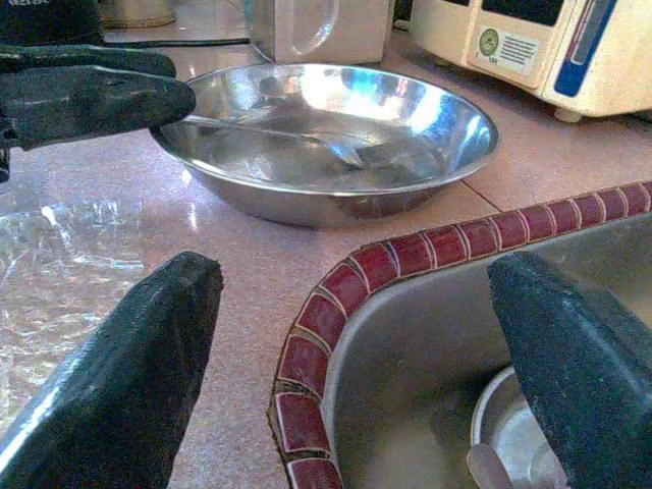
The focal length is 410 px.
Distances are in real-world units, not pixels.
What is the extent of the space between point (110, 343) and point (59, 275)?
117mm

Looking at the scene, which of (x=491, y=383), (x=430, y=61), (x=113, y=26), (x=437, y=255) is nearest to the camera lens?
(x=437, y=255)

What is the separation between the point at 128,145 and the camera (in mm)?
248

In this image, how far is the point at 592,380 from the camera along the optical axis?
65 mm

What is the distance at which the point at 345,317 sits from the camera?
155 mm

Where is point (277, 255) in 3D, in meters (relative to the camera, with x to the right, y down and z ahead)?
(-0.020, 0.007, 0.173)

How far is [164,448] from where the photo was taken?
6.8 centimetres

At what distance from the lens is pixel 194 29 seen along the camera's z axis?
19.99 inches

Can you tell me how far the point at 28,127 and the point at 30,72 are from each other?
2.3cm

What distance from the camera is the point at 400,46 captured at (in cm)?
44.6

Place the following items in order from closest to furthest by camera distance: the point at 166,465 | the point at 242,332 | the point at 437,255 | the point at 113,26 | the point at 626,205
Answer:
the point at 166,465
the point at 242,332
the point at 437,255
the point at 626,205
the point at 113,26

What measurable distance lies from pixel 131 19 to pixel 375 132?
1.277 feet

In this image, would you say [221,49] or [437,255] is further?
[221,49]

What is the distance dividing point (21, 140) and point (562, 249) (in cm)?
25.1

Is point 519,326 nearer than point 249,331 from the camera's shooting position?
Yes

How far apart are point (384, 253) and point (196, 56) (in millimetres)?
335

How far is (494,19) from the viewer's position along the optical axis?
30.3 cm

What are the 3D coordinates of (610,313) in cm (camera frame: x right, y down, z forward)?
(4.8, 1.3, 6.8)

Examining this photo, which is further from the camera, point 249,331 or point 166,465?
point 249,331

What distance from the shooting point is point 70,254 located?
0.544 feet

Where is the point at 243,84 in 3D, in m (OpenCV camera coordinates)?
(-0.052, -0.101, 0.266)

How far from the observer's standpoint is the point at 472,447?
0.24m

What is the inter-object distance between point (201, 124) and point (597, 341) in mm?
208
